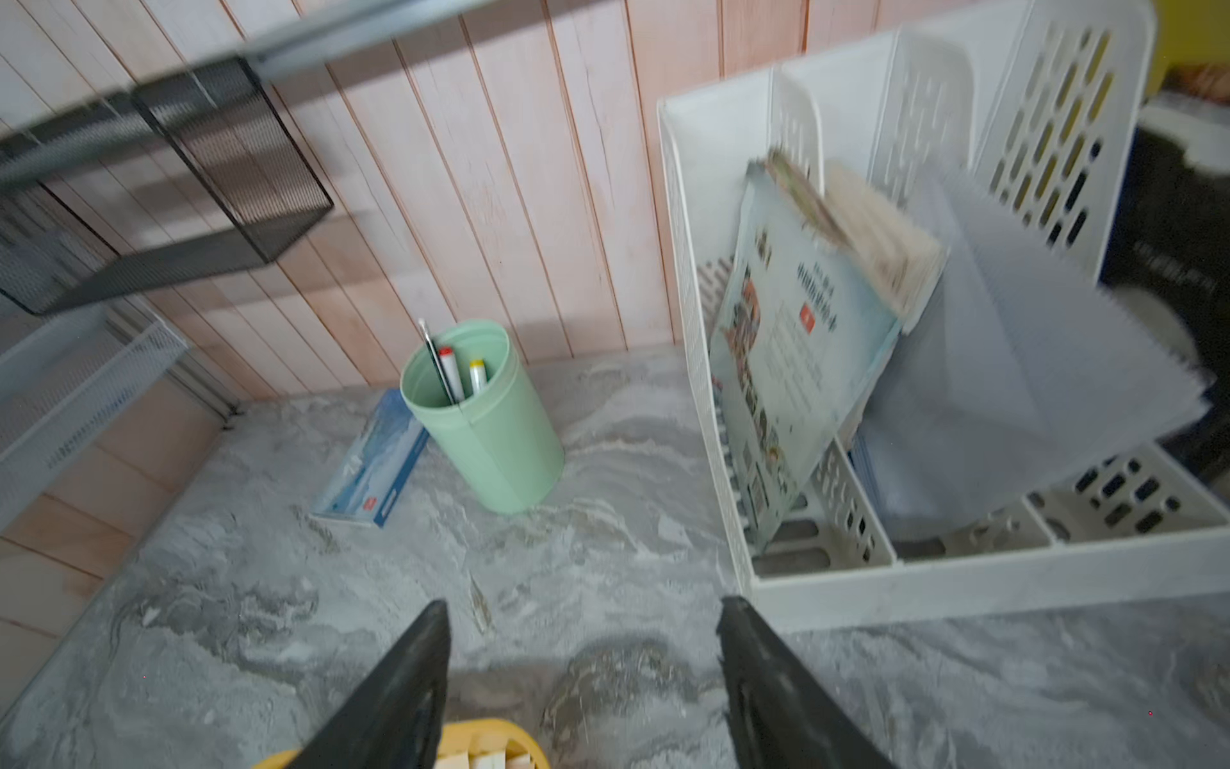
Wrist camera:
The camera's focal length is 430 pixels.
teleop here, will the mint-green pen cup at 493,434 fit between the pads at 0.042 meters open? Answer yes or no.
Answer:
no
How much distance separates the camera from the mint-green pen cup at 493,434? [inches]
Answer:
14.8 inches
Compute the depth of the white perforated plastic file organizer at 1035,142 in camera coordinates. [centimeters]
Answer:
29.1 centimeters
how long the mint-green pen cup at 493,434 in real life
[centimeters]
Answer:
18.8 centimeters
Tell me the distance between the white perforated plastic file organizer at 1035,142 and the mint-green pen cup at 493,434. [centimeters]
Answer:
44.3 centimeters
